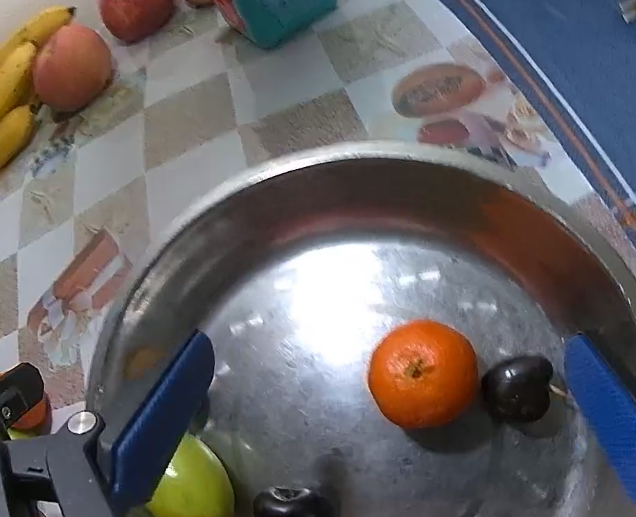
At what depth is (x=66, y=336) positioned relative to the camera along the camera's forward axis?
225 mm

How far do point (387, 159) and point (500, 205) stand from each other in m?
0.050

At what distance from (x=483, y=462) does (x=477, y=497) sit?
15 millimetres

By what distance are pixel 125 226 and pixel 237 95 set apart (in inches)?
4.23

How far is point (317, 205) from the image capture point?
189 millimetres

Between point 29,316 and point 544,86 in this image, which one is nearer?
point 544,86

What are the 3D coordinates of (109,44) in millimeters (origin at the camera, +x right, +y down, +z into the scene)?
(-215, -200, 344)

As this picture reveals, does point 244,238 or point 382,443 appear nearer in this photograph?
point 382,443

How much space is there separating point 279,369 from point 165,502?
7.8cm

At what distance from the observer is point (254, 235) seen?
0.196 meters

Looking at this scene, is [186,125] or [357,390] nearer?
[357,390]

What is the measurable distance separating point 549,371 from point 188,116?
25.0 cm

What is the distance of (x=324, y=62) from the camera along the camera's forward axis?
0.246 m

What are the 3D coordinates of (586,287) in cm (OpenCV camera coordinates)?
(9.9, 1.3, 13.6)

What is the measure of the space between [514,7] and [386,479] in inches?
11.26

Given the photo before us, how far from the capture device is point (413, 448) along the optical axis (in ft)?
0.511

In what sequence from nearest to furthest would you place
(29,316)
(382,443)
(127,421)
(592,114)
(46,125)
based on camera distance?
(127,421) → (382,443) → (592,114) → (29,316) → (46,125)

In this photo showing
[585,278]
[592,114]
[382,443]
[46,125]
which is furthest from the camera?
[46,125]

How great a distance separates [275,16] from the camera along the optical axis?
9.59 inches

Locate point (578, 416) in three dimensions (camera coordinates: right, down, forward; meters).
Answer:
(0.099, 0.066, 0.137)

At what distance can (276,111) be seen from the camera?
23.9 cm

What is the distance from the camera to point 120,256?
0.762 ft

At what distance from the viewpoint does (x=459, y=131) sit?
0.201 metres
